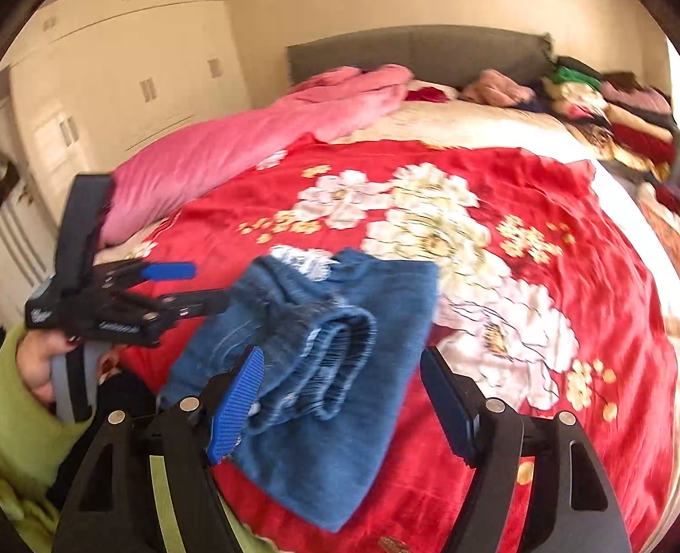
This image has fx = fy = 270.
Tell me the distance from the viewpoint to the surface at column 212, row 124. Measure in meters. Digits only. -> 0.615
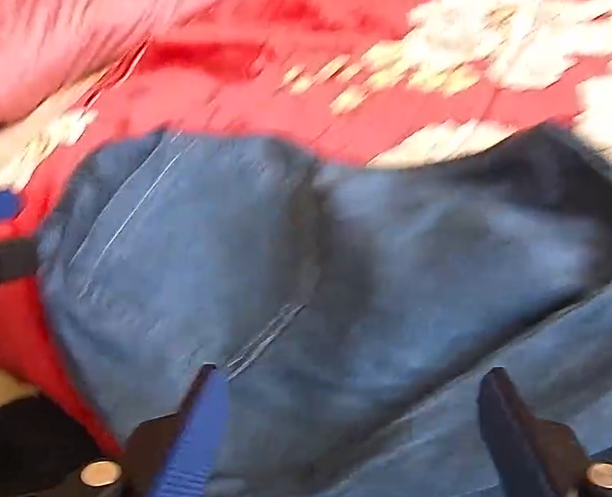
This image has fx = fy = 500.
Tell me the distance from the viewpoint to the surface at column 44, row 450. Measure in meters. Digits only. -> 0.226
